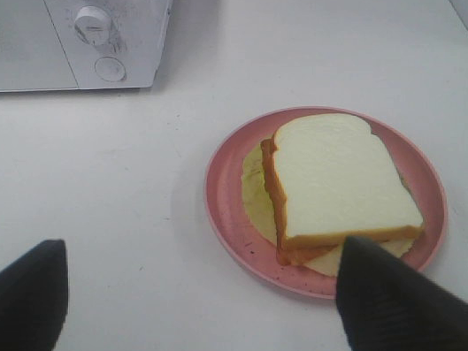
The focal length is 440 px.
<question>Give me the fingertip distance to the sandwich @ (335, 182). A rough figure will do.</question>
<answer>Approximately 274 mm.</answer>
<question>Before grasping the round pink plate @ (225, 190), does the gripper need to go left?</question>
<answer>No.</answer>
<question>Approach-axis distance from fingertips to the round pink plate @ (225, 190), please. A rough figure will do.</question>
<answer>Approximately 283 mm.</answer>
